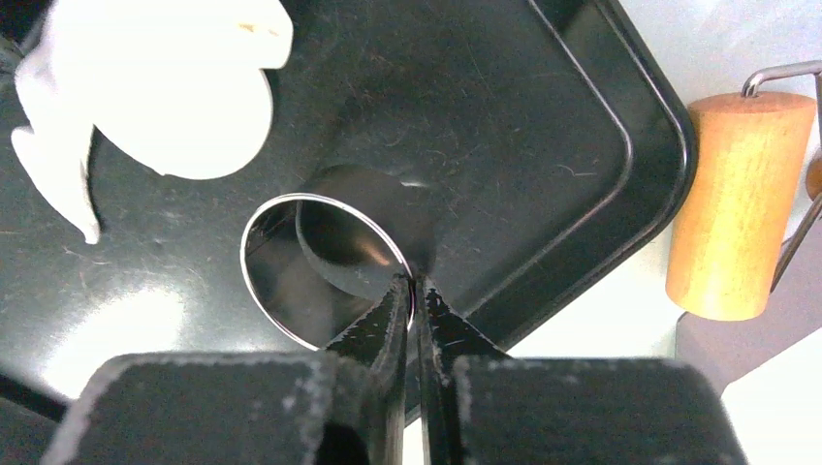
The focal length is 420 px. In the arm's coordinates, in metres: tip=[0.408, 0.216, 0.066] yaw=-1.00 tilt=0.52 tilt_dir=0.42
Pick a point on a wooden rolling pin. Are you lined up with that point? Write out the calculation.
Wooden rolling pin: at (742, 199)
Going straight down, the gripper lands at: (404, 231)
Offset right in the picture ≈ 0.131 m
Offset up in the picture ≈ 0.024 m
Picture right, in the arm's axes = (cos(yaw), sin(yaw)) = (cos(-1.00), sin(-1.00)) = (0.540, -0.841)
Picture up, in the arm's axes = (-sin(yaw), cos(yaw)) = (0.841, 0.540)
Move = offset right × picture right + offset up × picture up = 0.131 × (0.540, -0.841) + 0.024 × (0.841, 0.540) = (0.091, -0.097) m
Target = tip + move = (0.408, 0.216) + (0.091, -0.097) = (0.499, 0.119) m
Distance to move = √(0.091² + (-0.097)²) = 0.133 m
Lined up (within 0.02 m)? 0.133 ≥ 0.02, so no
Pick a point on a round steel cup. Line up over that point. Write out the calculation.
Round steel cup: at (324, 266)
Going straight down, the gripper lands at: (404, 231)
Offset right in the picture ≈ -0.036 m
Offset up in the picture ≈ -0.010 m
Picture right, in the arm's axes = (cos(yaw), sin(yaw)) = (cos(-1.00), sin(-1.00)) = (0.540, -0.841)
Picture up, in the arm's axes = (-sin(yaw), cos(yaw)) = (0.841, 0.540)
Move = offset right × picture right + offset up × picture up = -0.036 × (0.540, -0.841) + (-0.010) × (0.841, 0.540) = (-0.028, 0.025) m
Target = tip + move = (0.408, 0.216) + (-0.028, 0.025) = (0.380, 0.241) m
Distance to move = √((-0.028)² + 0.025²) = 0.038 m
Lined up to begin with (within 0.02 m)? 0.038 ≥ 0.02, so no
